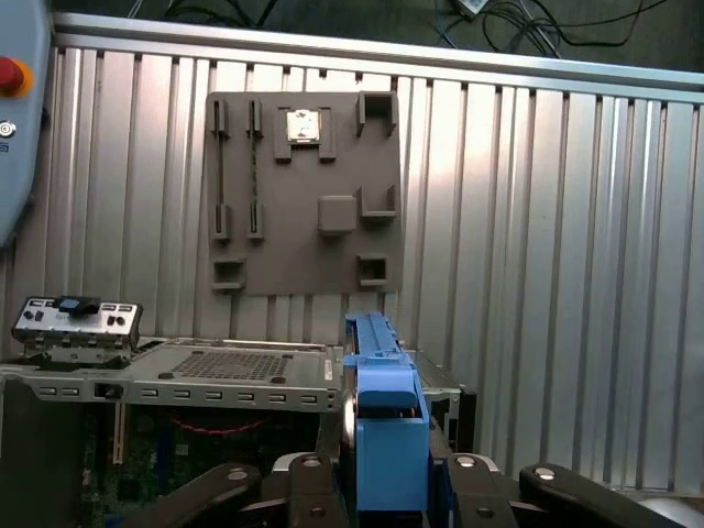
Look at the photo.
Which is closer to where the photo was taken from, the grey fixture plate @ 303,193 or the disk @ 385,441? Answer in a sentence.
Between the grey fixture plate @ 303,193 and the disk @ 385,441, the one more in the foreground is the disk.
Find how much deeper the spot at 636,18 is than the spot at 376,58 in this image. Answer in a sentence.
The difference in camera distance, the spot at 636,18 minus the spot at 376,58, is 862 mm.
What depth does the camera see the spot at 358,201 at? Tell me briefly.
The depth at the spot at 358,201 is 470 mm.
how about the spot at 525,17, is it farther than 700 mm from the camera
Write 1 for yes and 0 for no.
1
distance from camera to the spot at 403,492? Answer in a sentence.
The z-distance from the camera to the spot at 403,492 is 120 mm.
